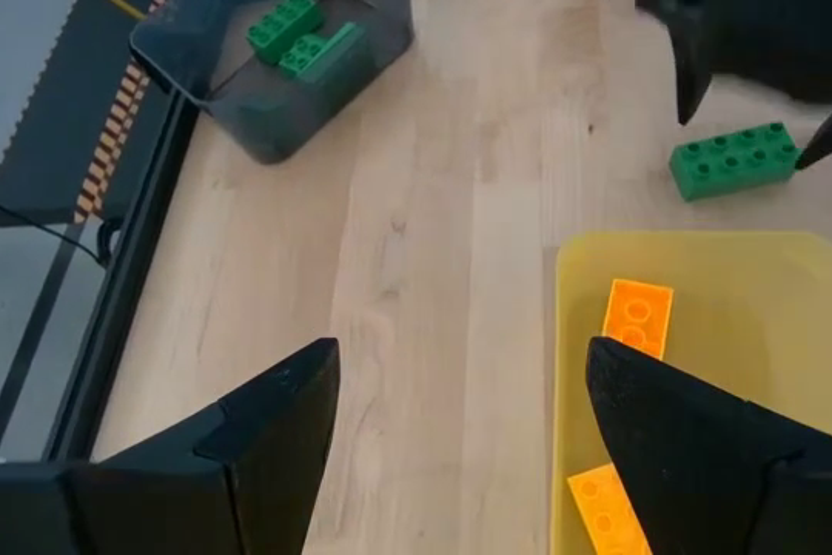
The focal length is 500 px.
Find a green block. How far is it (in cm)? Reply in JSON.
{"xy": [732, 162], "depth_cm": 29.9}
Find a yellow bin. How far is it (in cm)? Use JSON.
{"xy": [768, 338], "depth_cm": 26.8}
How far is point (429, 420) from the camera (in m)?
0.293
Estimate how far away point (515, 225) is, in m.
0.330
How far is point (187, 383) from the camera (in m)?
0.336
